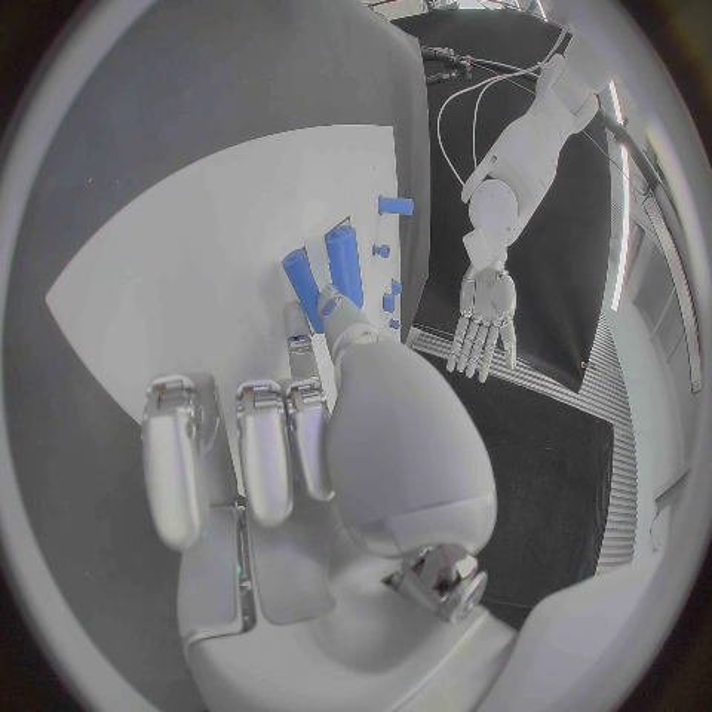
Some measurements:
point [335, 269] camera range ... 15.8 cm
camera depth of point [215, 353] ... 10.3 cm
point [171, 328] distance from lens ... 7.7 cm
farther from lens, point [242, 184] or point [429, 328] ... point [429, 328]
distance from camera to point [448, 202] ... 62.4 cm
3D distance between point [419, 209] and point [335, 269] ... 44.2 cm
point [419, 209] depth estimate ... 46.2 cm
